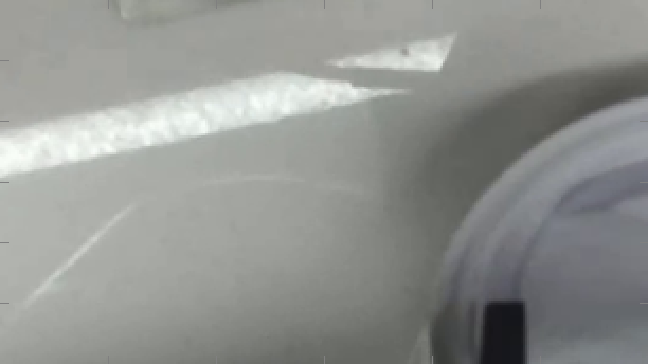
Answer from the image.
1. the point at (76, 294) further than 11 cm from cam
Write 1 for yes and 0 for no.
1
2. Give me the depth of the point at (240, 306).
18.1 cm.
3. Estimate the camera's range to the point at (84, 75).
17.1 cm.
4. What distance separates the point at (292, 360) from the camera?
18.3 cm.
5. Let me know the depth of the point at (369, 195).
16.9 cm.
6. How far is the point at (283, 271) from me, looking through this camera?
17.7 cm.
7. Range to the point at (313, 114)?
16.6 cm.
